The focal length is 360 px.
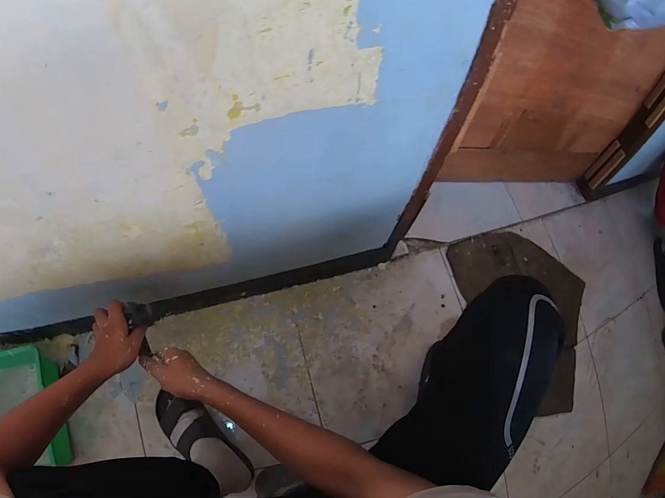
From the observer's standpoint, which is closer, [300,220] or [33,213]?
[33,213]

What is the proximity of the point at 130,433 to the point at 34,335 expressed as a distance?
1.213ft

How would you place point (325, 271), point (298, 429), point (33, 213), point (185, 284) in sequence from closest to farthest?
1. point (33, 213)
2. point (298, 429)
3. point (185, 284)
4. point (325, 271)

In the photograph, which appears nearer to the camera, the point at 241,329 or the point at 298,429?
the point at 298,429

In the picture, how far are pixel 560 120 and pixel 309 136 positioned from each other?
760 millimetres

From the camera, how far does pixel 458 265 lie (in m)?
0.911

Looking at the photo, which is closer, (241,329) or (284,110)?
(284,110)

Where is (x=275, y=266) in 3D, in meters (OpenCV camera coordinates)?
(-0.109, 0.034, 0.691)

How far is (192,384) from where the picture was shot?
477 millimetres

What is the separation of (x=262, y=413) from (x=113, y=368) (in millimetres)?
228

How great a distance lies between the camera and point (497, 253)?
0.941m

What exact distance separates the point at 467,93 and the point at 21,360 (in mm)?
1005

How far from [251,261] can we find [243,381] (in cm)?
29.0

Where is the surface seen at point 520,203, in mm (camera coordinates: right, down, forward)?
(593, -137, 1016)

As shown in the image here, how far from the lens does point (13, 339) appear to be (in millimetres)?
634

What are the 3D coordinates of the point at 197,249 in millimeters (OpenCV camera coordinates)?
(-205, 1, 526)

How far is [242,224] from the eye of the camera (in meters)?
0.501

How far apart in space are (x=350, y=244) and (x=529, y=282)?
0.394 m

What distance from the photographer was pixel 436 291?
875 millimetres

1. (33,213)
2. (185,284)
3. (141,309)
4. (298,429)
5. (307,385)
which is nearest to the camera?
(33,213)

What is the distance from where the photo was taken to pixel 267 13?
22.6 centimetres

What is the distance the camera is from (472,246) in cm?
93.9

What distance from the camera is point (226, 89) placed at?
0.920 ft
